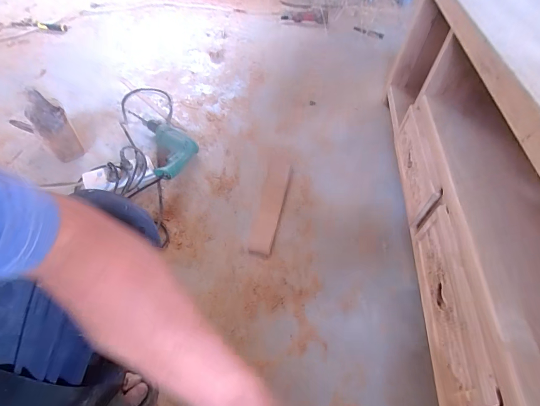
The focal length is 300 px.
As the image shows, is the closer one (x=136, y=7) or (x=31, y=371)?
(x=31, y=371)

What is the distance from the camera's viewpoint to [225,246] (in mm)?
784

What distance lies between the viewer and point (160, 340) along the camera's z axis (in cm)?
24.9

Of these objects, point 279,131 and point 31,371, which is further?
point 279,131

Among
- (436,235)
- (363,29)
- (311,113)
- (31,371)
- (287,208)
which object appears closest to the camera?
(31,371)

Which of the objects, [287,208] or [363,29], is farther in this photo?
[363,29]

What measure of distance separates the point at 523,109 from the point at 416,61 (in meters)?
0.874

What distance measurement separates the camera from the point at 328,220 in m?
0.864

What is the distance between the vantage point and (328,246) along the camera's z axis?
80.1 centimetres

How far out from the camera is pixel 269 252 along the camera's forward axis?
0.781 metres

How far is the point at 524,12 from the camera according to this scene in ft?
2.904

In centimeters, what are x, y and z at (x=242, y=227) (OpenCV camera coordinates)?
(-7.6, 6.9, 83.0)

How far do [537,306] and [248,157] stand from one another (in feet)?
2.725

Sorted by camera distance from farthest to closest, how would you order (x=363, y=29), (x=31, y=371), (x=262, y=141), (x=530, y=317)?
(x=363, y=29) → (x=262, y=141) → (x=530, y=317) → (x=31, y=371)

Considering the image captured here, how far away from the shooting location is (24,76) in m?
1.220

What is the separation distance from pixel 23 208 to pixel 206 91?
49.07 inches

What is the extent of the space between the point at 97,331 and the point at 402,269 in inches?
27.01

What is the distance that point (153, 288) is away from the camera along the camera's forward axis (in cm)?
24.8

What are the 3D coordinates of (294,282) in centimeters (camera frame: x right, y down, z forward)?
(6.0, 19.4, 73.1)

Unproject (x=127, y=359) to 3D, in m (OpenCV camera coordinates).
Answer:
(-0.123, 0.135, 0.260)

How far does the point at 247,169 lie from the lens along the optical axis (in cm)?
101.1

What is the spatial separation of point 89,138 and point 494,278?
4.014ft

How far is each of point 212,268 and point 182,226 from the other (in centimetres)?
16.4
